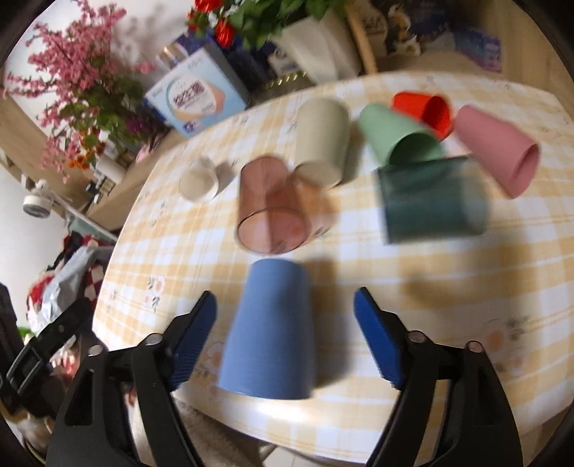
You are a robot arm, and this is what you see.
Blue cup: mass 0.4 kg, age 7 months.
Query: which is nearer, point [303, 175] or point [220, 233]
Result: Point [303, 175] is nearer the lens.
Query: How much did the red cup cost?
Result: I can't tell its price from the photo.
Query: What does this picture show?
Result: Several cups in different colours are lying or standing on a table covered with a checked, flower-patterned cloth, with two dark gripper fingers in front and flowers and other items in the background.
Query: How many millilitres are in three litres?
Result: There are 3000 millilitres in three litres.
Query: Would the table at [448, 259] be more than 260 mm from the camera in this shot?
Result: No
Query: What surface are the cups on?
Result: They are on a table with a checked, flower-patterned covering.
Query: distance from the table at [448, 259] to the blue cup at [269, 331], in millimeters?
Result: The distance is about 162 mm.
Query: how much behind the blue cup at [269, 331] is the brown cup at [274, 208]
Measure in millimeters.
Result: Something like 49 mm.
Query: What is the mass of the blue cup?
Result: 0.4 kg
